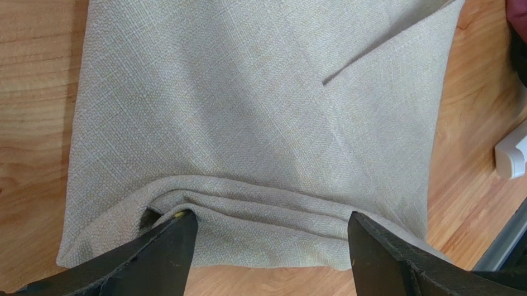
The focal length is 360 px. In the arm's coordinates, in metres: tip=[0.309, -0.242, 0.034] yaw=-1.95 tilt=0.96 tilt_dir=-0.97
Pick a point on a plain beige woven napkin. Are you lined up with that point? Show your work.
Plain beige woven napkin: pixel (261, 79)
Going straight down, the gripper lands at: (238, 211)
Offset right in the image ~ 0.015 m
Offset up in the image ~ 0.061 m
Image right, in the arm's axes = (cos(yaw), sin(yaw)) = (cos(-1.95), sin(-1.95)) = (-0.370, -0.929)
Image up, in the arm's axes = (-sin(yaw), cos(yaw)) = (0.929, -0.370)
Move = offset right * image right + offset up * image up = 0.015 * (-0.370, -0.929) + 0.061 * (0.929, -0.370) = (0.051, -0.037) m
Goal = tip + move = (0.309, -0.242) + (0.051, -0.037) = (0.360, -0.279) m
Distance to move = sqrt(0.051**2 + (-0.037)**2) = 0.063 m
Lined up (within 0.02 m)? 0.063 >= 0.02, so no
